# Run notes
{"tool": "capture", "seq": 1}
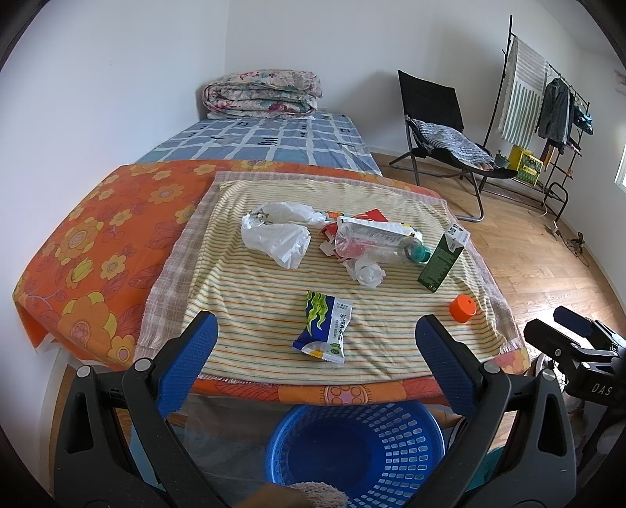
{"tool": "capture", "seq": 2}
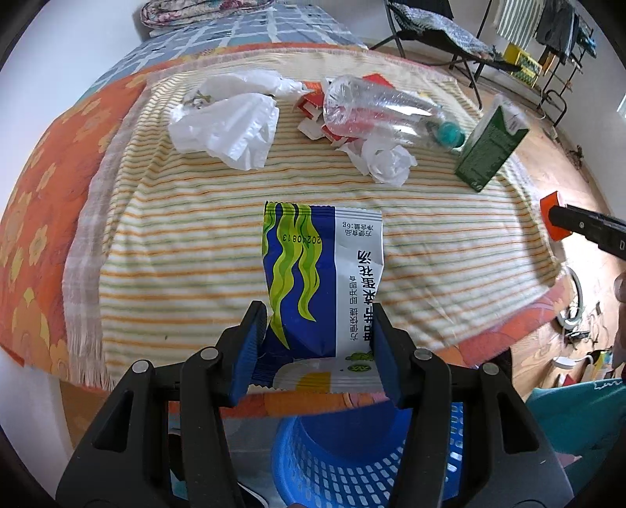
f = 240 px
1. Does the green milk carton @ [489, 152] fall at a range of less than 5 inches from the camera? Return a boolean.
false
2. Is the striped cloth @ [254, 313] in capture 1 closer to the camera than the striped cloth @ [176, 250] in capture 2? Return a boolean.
false
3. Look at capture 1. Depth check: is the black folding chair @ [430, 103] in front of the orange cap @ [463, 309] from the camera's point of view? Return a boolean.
false
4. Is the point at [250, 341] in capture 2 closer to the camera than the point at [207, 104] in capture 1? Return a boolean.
true
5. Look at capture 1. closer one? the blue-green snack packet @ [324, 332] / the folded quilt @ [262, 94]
blue-green snack packet
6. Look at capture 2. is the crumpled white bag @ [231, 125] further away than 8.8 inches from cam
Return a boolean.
false
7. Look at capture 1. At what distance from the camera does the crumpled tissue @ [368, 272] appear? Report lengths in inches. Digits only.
13.7
